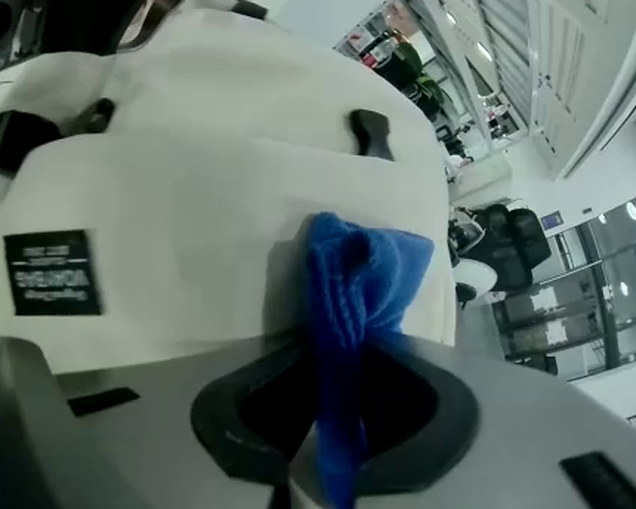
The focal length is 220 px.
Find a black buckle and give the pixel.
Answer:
[369,132]

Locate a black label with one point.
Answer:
(52, 270)

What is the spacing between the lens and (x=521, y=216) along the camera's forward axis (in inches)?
37.04

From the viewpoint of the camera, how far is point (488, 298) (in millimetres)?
4208

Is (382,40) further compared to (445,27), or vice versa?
(382,40)

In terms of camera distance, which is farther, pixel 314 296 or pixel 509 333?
pixel 509 333

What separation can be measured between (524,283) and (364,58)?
4.482 ft

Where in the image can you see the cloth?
(360, 298)

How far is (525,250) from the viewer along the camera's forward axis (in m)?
0.921

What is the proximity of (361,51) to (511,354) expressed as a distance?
20.886 feet

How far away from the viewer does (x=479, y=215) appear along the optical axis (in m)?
0.979

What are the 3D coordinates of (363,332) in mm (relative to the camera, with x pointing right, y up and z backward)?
(19, -33, -92)

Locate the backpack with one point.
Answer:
(204,163)

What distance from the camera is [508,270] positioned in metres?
0.958

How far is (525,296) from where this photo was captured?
382.9cm

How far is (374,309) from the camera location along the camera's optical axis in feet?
0.315

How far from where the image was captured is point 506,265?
96.3 cm

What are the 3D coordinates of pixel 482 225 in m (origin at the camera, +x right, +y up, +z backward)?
(0.882, 0.130, -1.003)

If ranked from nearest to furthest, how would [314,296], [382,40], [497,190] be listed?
[314,296]
[382,40]
[497,190]

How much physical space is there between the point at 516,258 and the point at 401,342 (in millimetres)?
1333

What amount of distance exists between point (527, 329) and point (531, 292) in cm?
87.1
